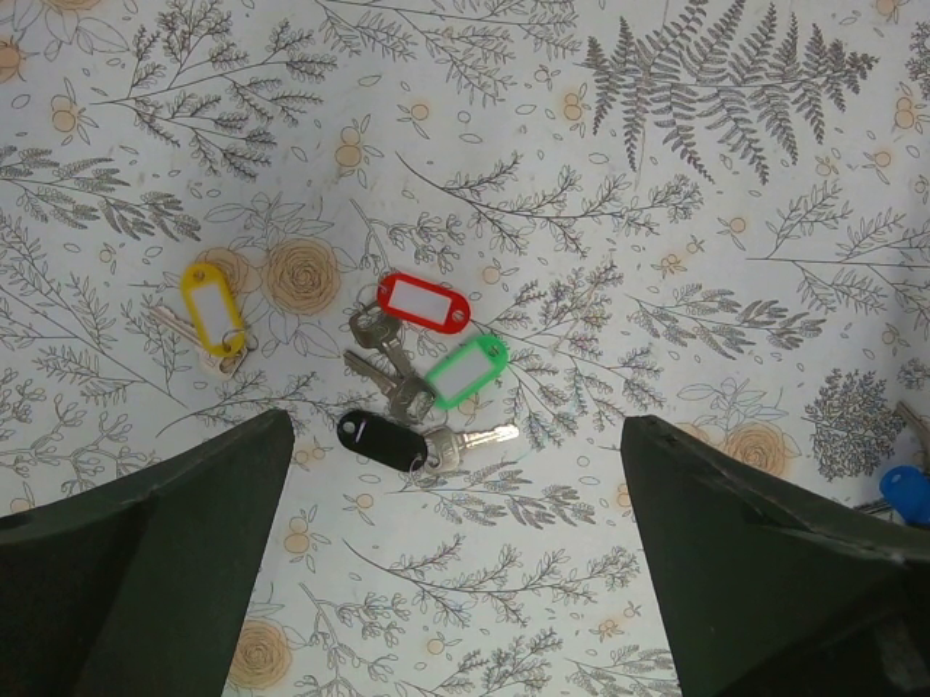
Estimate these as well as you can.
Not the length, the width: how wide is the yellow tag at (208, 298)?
2.3cm
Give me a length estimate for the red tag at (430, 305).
4.8cm
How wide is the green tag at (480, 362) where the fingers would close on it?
2.2cm
